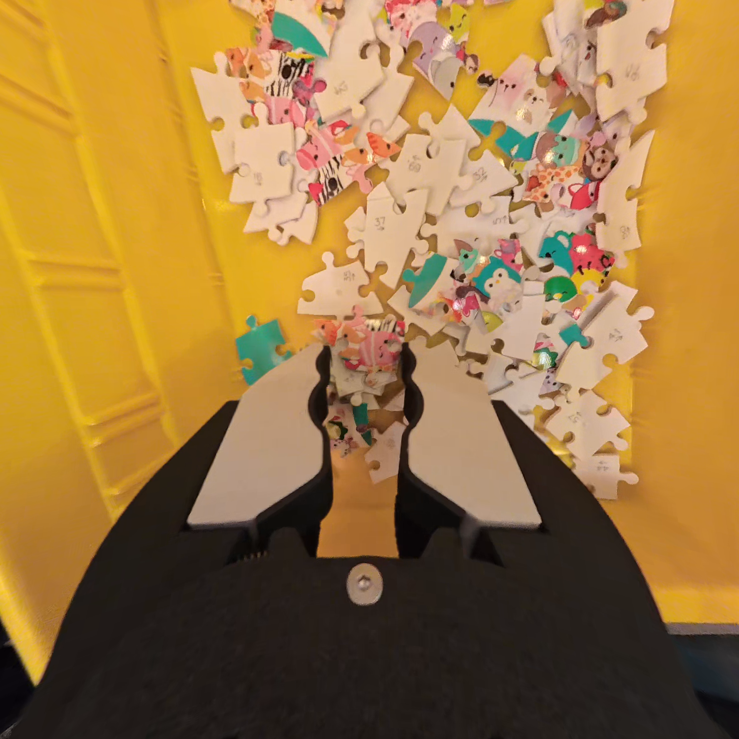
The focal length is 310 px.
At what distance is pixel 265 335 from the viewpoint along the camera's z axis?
5.98 inches

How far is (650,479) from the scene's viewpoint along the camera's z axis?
0.135 meters

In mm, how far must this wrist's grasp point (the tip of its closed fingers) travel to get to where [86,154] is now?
115

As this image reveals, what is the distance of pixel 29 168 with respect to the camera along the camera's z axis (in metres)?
0.083

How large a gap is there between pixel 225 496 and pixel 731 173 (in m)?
0.163

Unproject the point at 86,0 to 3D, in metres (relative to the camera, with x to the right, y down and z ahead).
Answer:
(-0.093, -0.121, 0.102)

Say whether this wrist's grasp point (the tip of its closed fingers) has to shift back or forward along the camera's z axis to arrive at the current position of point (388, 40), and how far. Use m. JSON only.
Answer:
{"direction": "back", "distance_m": 0.026}

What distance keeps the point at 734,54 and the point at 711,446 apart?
0.118 m

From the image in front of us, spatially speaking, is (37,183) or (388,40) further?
(388,40)

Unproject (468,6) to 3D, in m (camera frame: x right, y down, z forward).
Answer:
(0.036, -0.134, 0.115)

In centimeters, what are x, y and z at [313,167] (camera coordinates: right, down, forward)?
(-2.3, -8.3, 12.8)

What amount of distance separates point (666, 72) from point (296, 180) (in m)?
0.136

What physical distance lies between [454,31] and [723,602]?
0.222 metres

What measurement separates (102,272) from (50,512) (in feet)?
0.232

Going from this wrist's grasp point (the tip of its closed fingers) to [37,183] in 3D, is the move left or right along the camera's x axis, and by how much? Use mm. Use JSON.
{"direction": "left", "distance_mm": 89}

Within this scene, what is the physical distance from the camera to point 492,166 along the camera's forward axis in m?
0.121

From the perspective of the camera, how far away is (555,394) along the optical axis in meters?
0.142

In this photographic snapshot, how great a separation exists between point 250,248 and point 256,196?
22 mm

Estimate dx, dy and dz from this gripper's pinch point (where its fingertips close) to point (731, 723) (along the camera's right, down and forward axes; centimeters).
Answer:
(28.6, 28.8, 10.0)

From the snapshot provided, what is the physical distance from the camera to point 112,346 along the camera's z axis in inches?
3.93

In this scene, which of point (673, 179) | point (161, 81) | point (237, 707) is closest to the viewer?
point (237, 707)

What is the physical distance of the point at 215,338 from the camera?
143mm

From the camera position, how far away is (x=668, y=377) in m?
0.120

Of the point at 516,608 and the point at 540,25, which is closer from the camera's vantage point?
the point at 516,608

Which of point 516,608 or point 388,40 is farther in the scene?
point 388,40

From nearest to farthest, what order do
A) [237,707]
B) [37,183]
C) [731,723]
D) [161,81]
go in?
[237,707]
[37,183]
[161,81]
[731,723]

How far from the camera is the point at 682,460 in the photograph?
119 mm
